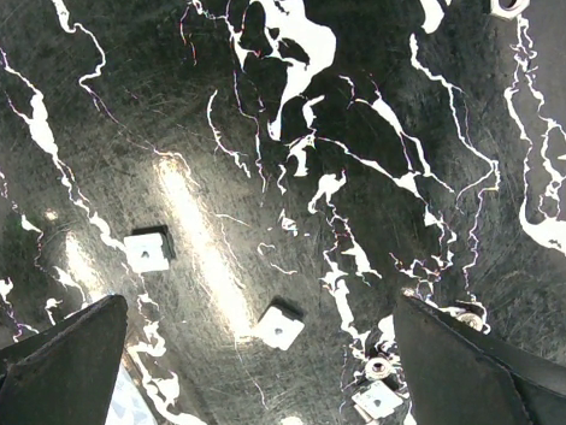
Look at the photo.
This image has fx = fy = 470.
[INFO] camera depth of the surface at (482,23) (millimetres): 187
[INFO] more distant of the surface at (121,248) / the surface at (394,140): surface at (121,248)
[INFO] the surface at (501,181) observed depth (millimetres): 206
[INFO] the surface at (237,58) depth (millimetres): 200
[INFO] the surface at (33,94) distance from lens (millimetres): 214
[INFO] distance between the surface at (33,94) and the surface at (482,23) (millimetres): 193
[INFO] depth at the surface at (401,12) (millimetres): 188
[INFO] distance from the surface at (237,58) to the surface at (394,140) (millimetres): 74
